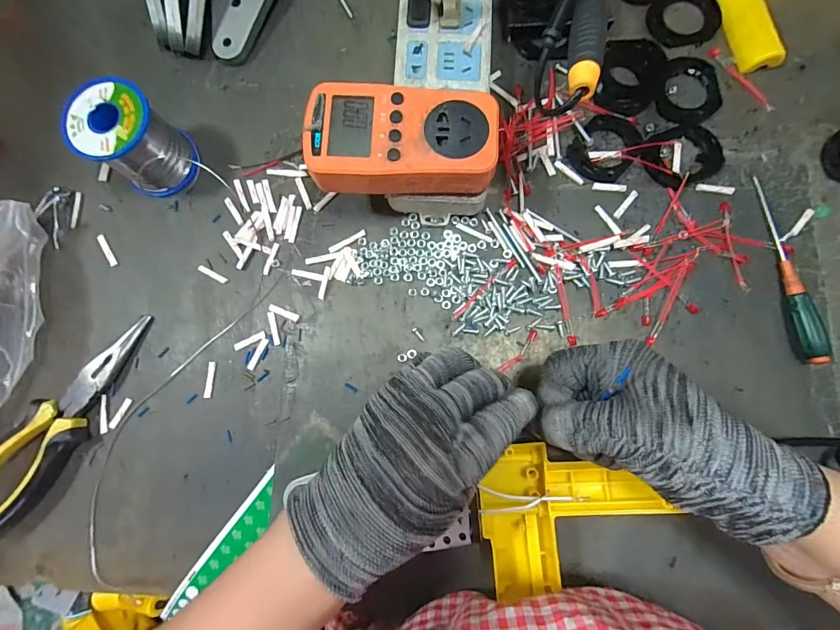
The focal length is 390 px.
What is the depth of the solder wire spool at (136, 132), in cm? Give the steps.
Edges: (68, 99), (198, 175)
Actual size ≈ 12.3 cm
Size in the image = sqrt((198 - 68)^2 + (175 - 99)^2) = 151 px
Depth = focal length * actual size / size in the image = 390 * 12.3 / 151 = 31.8 cm
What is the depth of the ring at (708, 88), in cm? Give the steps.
Edges: (688, 56), (688, 125)
Actual size ≈ 5.7 cm
Size in the image = 125 - 56 = 69 px
Depth = focal length * actual size / size in the image = 390 * 5.7 / 69 = 32.2 cm
